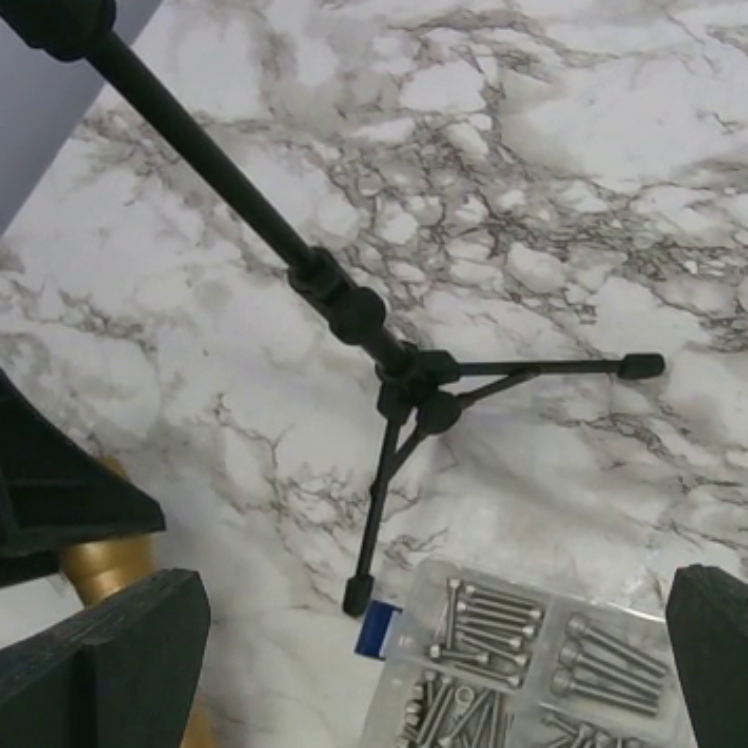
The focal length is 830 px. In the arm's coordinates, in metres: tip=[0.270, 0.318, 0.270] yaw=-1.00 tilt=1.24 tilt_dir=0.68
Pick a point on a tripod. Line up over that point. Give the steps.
Tripod: at (64, 11)
Spot straight below the gripper: (617, 704)
Error right in the picture ~ -0.076 m
Error up in the picture ~ 0.130 m
Picture right, in the arm's axes = (cos(yaw), sin(yaw)) = (cos(-1.00), sin(-1.00)) = (0.540, -0.841)
Picture up, in the arm's axes = (-sin(yaw), cos(yaw)) = (0.841, 0.540)
Move = error right * picture right + error up * picture up = -0.076 * (0.540, -0.841) + 0.130 * (0.841, 0.540) = (0.068, 0.134) m
New position = tip + move = (0.270, 0.318) + (0.068, 0.134) = (0.338, 0.452) m
Length of the move = sqrt(0.068**2 + 0.134**2) = 0.150 m
Lined up before the move (within 0.02 m)? 0.150 >= 0.02, so no
